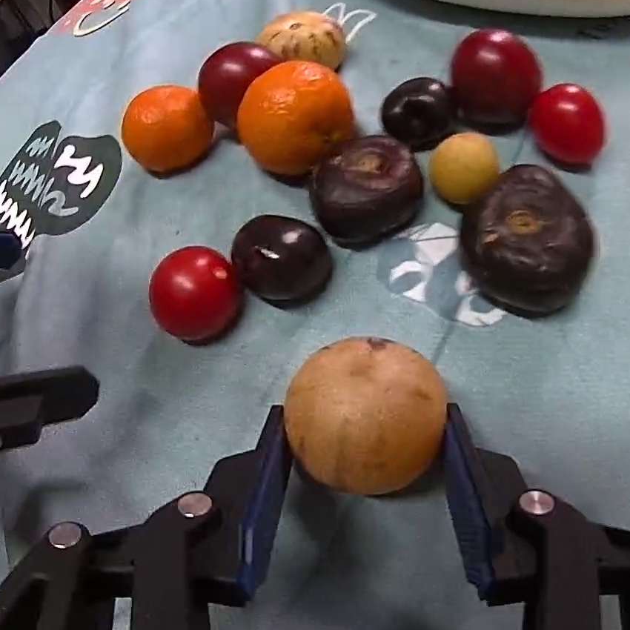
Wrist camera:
Would pushing the dark fruit at (528, 241) toward the large tan round fruit at (367, 402) send it rightward in this image?
a) no
b) yes
a

If the image were flipped so that up becomes down, which side of the large tan round fruit at (367, 402) would the dark fruit at (528, 241) be on, left or right?
a) left
b) right
b

